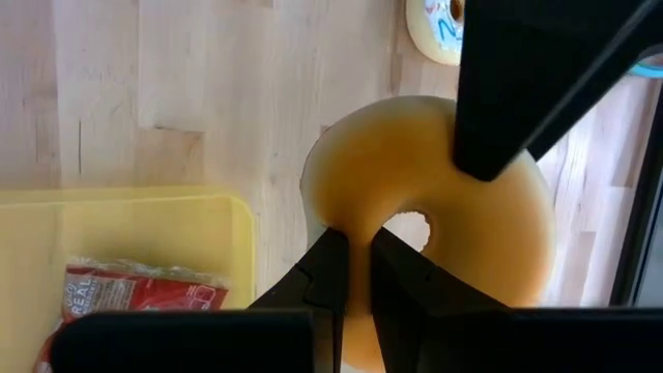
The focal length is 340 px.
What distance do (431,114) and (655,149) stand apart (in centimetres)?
46.8

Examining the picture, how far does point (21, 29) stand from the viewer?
0.203 m

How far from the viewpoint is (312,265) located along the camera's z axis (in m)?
0.074

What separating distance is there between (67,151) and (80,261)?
0.240 feet

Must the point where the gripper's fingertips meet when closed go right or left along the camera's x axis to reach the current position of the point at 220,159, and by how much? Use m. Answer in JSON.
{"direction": "left", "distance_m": 0.092}

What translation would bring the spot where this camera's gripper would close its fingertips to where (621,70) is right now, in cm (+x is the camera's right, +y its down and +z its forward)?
(8.9, -5.7, 0.5)

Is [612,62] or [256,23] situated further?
[256,23]

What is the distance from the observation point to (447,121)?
0.086m

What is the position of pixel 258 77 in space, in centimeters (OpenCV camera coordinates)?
(-5.2, -7.9, 25.0)

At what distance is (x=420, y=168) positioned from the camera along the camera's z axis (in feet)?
0.286

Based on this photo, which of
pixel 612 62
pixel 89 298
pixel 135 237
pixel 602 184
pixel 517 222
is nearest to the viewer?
pixel 517 222

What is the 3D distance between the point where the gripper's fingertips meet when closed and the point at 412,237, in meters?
0.222

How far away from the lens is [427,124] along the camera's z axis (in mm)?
86

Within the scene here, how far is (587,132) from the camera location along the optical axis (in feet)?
1.191

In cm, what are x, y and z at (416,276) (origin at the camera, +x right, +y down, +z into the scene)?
(1.8, 1.9, 7.0)

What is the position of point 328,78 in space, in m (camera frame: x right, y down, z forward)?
(0.000, -0.083, 0.266)

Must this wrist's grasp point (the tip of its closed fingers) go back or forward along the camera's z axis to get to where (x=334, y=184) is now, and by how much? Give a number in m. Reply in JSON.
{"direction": "back", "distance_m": 0.019}

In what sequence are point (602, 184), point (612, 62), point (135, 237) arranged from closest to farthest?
point (612, 62) < point (135, 237) < point (602, 184)

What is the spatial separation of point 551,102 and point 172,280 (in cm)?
24.5

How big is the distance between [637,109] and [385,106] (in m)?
0.449

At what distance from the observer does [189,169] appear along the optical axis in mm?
247

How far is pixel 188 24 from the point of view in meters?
0.230

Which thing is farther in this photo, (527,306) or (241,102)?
(241,102)

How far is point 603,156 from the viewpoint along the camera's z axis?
1.237 feet

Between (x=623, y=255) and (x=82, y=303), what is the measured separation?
0.562 meters

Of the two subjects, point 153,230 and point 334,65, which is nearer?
point 153,230

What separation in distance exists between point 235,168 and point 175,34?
100mm
